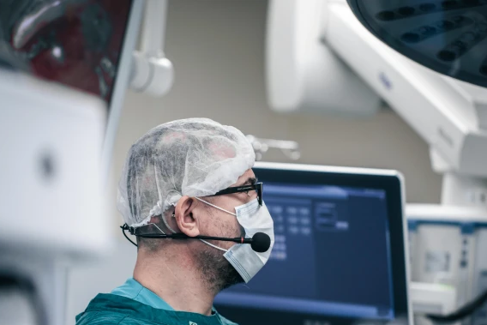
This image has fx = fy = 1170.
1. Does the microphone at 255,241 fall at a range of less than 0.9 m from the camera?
Nope
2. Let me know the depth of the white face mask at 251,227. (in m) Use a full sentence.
The distance between the lens and the white face mask at 251,227 is 1.80 m.
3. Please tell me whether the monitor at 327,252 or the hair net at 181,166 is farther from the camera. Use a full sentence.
Ranking the monitor at 327,252 and the hair net at 181,166 by depth, the farther comes out as the monitor.
